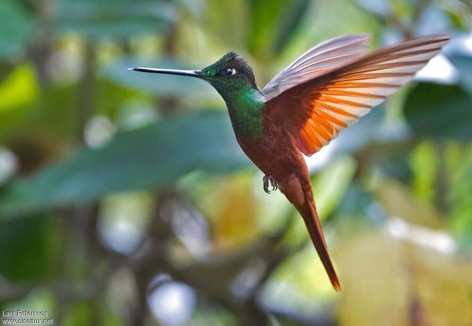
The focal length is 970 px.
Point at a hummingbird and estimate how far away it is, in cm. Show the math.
Location: (309, 109)
Edge pixels: (246, 152), (449, 36)
Size in the image = √((449 - 246)² + (152 - 36)²) = 234 px
True size ≈ 10.2 cm
Distance = focal length × true size / size in the image = 970 × 10.2 / 234 = 42.3 cm
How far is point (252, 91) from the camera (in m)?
0.435
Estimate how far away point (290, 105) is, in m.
0.421
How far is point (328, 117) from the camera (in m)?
0.478
